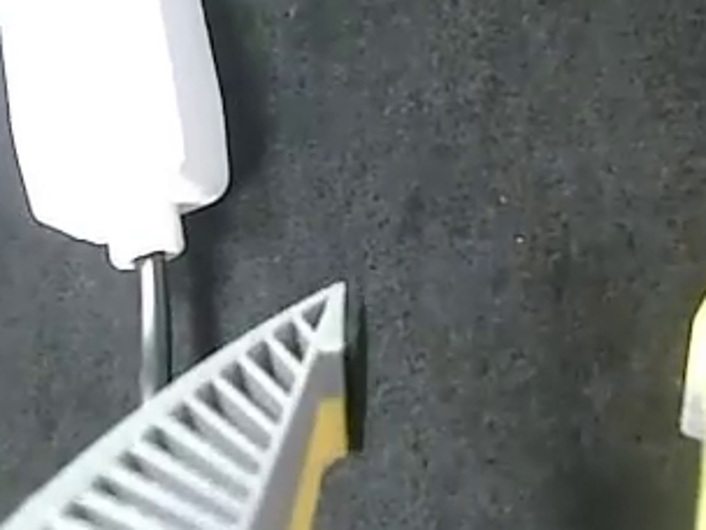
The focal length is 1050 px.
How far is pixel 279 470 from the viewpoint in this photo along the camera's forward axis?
0.102 meters

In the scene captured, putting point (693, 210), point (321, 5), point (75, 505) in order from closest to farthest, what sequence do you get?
point (75, 505) → point (693, 210) → point (321, 5)

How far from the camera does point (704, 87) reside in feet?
0.487

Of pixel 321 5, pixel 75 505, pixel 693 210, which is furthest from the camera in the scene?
pixel 321 5

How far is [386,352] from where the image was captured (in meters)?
0.160

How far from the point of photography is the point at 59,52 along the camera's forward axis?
16.3 centimetres

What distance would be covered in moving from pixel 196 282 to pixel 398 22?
0.053 metres

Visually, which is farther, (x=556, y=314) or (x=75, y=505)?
(x=556, y=314)

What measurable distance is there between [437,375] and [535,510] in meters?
0.023

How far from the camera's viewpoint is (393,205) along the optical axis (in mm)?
163

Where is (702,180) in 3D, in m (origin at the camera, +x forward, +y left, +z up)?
(0.147, -0.049, 0.012)

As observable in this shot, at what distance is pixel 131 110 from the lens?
161 mm

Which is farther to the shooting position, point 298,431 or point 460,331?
point 460,331

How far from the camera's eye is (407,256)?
0.161 m

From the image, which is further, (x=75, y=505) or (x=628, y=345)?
(x=628, y=345)

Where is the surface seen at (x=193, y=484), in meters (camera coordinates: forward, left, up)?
(0.097, 0.014, -0.019)

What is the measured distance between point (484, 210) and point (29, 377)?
0.268ft

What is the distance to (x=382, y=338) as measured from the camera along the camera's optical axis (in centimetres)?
16.0

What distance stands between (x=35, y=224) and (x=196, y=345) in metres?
0.040

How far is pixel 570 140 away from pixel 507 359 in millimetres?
33

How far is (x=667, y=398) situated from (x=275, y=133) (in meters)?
0.073

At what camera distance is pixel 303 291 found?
16.6cm

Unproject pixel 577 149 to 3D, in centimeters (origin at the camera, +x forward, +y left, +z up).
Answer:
(15.4, -3.3, 1.7)
